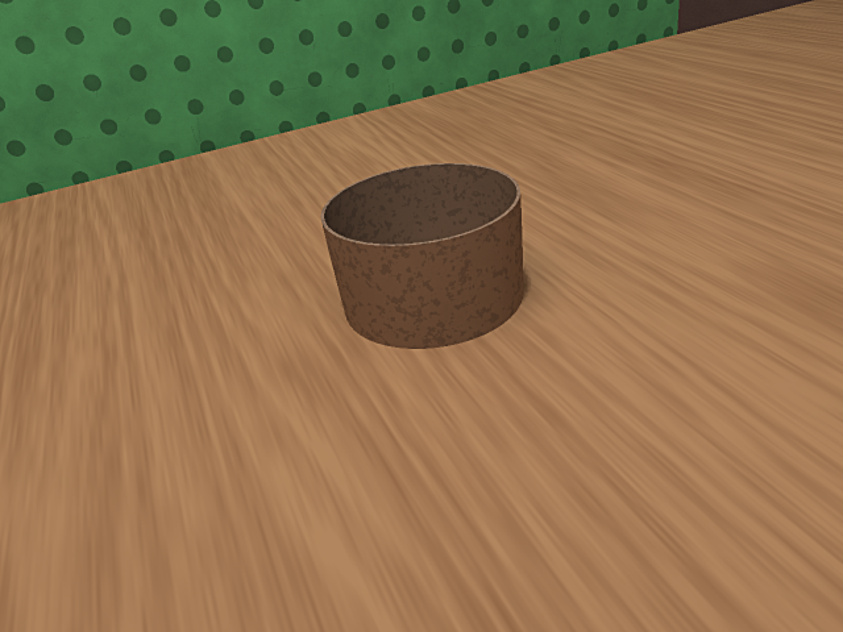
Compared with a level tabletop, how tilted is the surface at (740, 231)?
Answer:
about 0°
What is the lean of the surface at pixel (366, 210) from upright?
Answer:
about 1°
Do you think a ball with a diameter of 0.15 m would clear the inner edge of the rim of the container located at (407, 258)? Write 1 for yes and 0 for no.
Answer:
0
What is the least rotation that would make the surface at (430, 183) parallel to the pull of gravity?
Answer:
about 1°
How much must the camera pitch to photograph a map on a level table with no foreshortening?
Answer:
about 58°
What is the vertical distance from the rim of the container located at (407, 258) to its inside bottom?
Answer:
about 0.04 m
